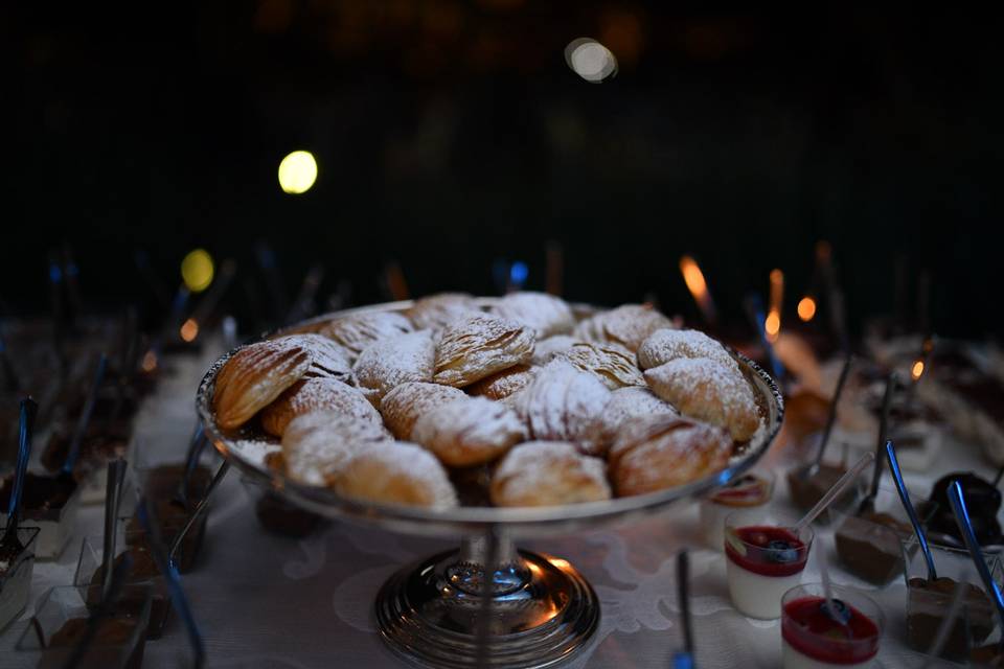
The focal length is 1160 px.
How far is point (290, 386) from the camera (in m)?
0.615
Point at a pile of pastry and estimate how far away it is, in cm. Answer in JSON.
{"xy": [494, 401], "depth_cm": 60.0}
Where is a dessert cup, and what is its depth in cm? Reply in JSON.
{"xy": [763, 560], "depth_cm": 64.7}
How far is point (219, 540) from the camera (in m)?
0.730
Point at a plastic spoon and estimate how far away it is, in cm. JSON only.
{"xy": [910, 510], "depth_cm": 64.0}
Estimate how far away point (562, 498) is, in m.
0.534
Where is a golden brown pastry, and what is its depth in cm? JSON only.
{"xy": [665, 454], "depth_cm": 55.0}
